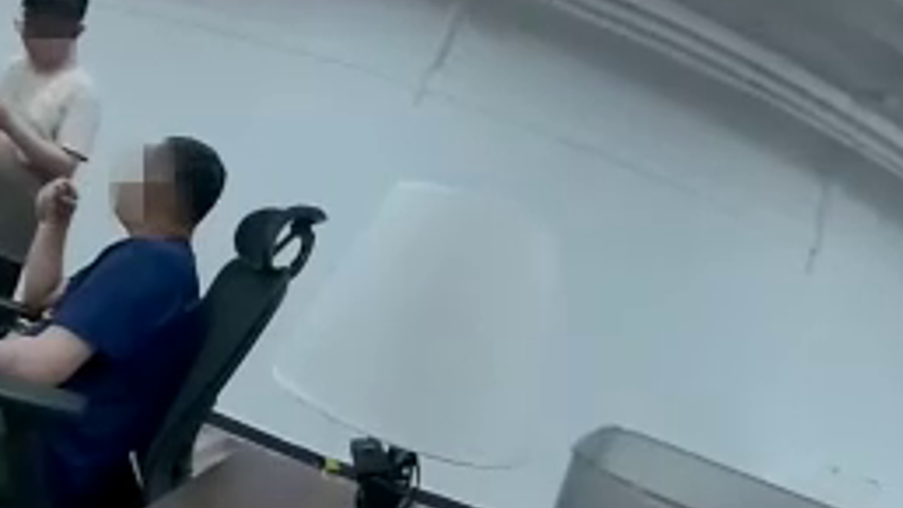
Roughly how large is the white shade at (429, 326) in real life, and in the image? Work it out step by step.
True span ≈ 16.9 cm
Edges: (391, 443), (474, 194)
Apparent span = √((474 - 391)² + (443 - 194)²) = 262 px
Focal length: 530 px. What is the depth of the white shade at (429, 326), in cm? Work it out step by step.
Distance = focal length × true span / apparent span = 530 × 16.9 / 262 = 34.2 cm
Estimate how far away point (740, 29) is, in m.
2.561
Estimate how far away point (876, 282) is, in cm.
282.7
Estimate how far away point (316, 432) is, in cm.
271.0
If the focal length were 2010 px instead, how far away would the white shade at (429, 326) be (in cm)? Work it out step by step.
Distance = focal length × true span / apparent span = 2010 × 16.9 / 262 = 129.7 cm
